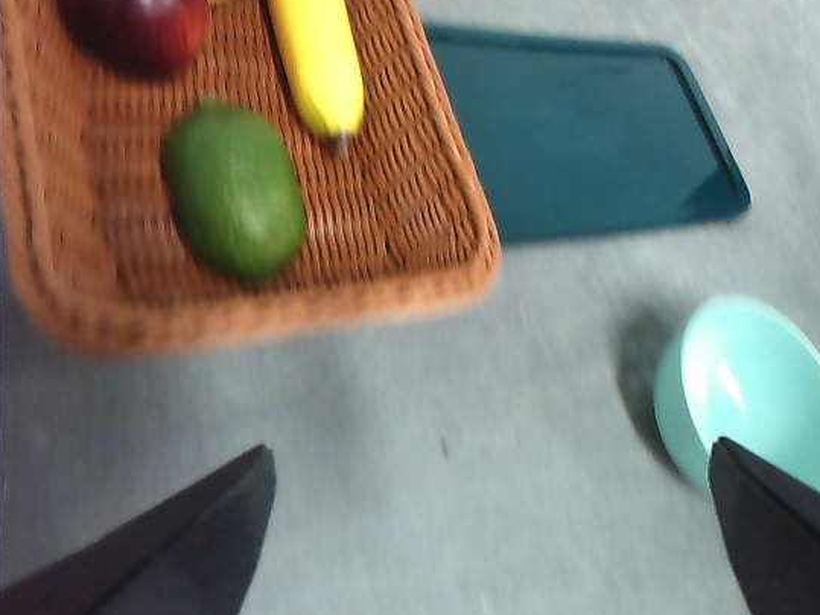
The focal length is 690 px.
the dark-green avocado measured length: 8.4cm
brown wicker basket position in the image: (408, 218)
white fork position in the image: Not in frame
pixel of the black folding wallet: Can't see any black folding wallet
